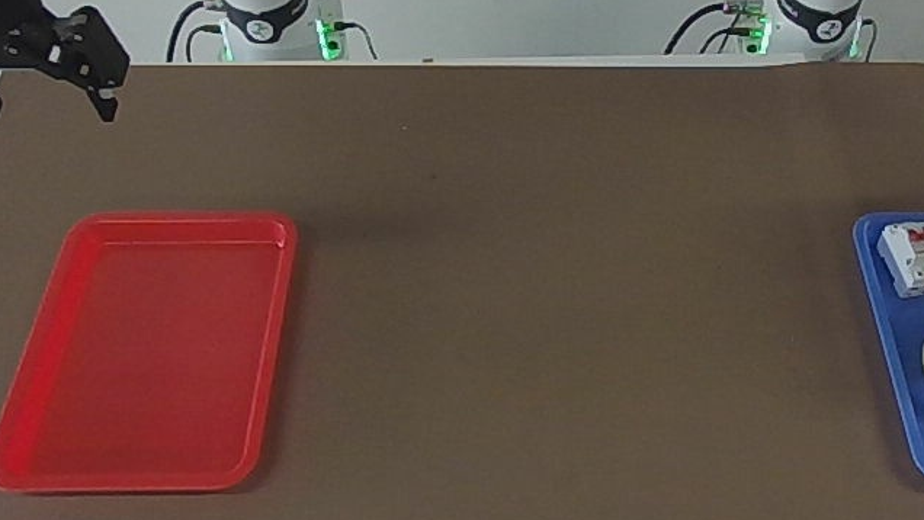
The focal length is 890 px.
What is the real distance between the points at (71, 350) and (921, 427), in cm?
91.2
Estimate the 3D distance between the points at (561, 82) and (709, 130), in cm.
21.6
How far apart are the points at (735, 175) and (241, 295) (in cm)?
62.0
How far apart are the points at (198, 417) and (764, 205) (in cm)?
69.8
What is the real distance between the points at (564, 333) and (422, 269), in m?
0.186
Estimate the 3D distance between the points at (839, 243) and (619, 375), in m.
0.325
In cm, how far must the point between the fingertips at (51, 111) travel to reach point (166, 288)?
34.6
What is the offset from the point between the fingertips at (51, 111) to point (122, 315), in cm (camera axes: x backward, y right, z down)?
-28.2, -7.8, 19.0
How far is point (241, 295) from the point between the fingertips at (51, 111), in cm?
34.8
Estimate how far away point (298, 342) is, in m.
0.985
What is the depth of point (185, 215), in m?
1.055
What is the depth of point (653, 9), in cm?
196.1
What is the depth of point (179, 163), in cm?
113.5
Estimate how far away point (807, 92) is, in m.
1.221
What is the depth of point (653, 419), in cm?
94.3
